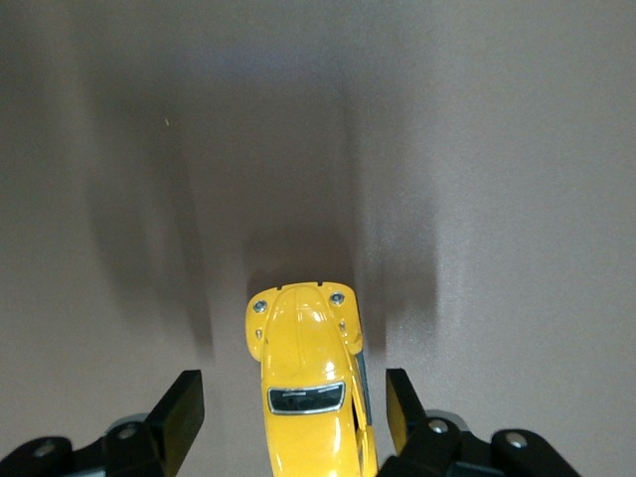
The car at (303, 367) is how far from the camera? Use a full sentence.
The car at (303, 367) has a depth from the camera of 134 mm.
Of the two, the point at (495, 17) and the point at (91, 297), which is closest to the camera? Use a full sentence.
Of the point at (495, 17) and the point at (91, 297), the shallower in depth is the point at (495, 17).
Depth reading at the point at (338, 136)? Use a full sentence.
The point at (338, 136) is at a depth of 151 mm.
depth from camera for the point at (333, 96)
Use a full sentence.
As far as I can tell, the point at (333, 96) is 149 mm from the camera.
depth from camera for the point at (142, 96)
Use a full sentence.
In this image, the depth of the point at (142, 96) is roughly 153 mm.
Along the viewing direction, how far away is the point at (522, 372)? Use a full sentence.
In this image, the depth of the point at (522, 372) is roughly 165 mm.
How far back from the lens is the point at (371, 43)? Use a full sentence.
The scene depth at the point at (371, 43) is 144 mm.
how far between the point at (522, 372) and the car at (303, 367)
Use a full sentence.
distance from the point at (522, 372) to the car at (303, 367) is roughly 99 mm
